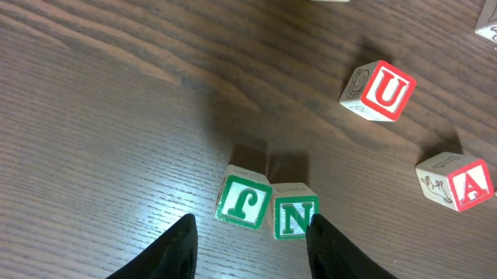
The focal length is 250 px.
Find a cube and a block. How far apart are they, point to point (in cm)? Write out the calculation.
Cube: at (245, 191), depth ≈ 15.7 cm
Block: at (380, 87), depth ≈ 16.0 cm
Gap in the image plane ≈ 10.8 cm
Depth gap = 16.0 − 15.7 = 0.3 cm
Total distance = √(gap in the image plane² + depth gap²) = √(10.8² + 0.3²) = 10.8 cm
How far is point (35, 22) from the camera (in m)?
0.162
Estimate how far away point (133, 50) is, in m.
0.170
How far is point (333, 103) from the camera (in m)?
0.189
